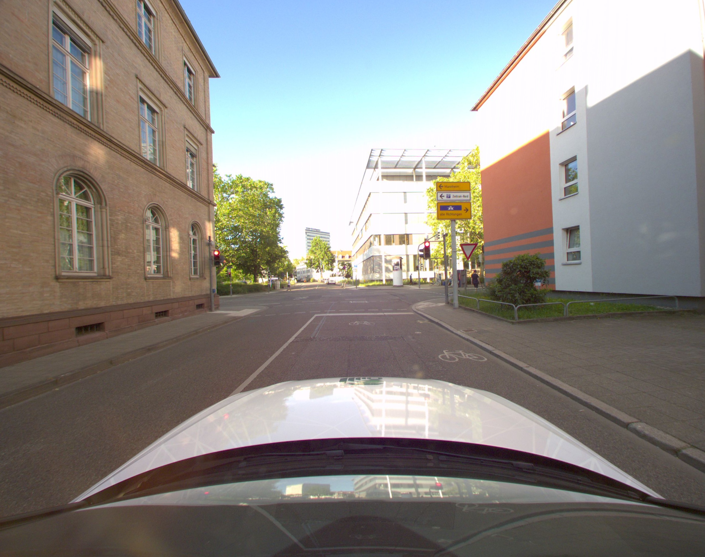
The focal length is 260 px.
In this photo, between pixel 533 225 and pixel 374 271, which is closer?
pixel 533 225

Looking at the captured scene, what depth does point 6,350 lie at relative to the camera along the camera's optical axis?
17.2ft

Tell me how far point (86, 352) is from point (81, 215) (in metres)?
4.13

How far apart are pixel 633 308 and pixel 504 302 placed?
328 centimetres

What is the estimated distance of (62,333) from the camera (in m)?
6.36

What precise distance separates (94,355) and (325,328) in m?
5.36

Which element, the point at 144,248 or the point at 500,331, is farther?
the point at 144,248

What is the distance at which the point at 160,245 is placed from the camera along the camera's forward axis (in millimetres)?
10688

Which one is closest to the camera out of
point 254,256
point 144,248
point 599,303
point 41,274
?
point 41,274

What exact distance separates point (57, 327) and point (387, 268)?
43.1m

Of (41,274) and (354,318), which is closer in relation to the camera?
(41,274)

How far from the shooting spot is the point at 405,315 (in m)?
10.7

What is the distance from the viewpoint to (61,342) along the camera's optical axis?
20.7ft

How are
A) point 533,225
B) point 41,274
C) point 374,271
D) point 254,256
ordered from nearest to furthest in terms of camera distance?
point 41,274 < point 533,225 < point 254,256 < point 374,271

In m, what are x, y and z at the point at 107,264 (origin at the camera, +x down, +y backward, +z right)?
(-0.36, -7.83, -7.42)

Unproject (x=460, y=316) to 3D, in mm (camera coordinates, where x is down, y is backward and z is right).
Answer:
(1388, -9489, 3721)

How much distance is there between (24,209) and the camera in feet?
18.7

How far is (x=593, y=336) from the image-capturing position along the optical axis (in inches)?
227

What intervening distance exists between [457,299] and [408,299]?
16.1ft

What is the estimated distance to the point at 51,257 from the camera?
624cm

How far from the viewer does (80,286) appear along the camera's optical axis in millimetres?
6995

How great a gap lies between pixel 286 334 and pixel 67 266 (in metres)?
5.98

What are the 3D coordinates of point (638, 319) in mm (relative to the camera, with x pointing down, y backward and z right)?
(1108, -6963, 7418)
